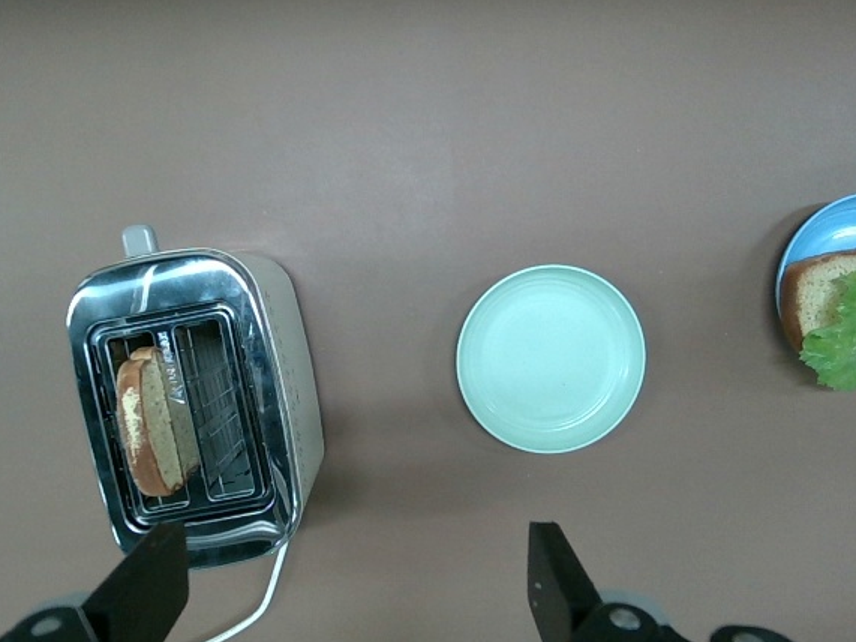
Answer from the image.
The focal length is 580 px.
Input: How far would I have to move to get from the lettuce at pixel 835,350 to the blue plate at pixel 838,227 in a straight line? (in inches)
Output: 5.4
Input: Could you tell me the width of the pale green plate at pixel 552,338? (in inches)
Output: 7.8
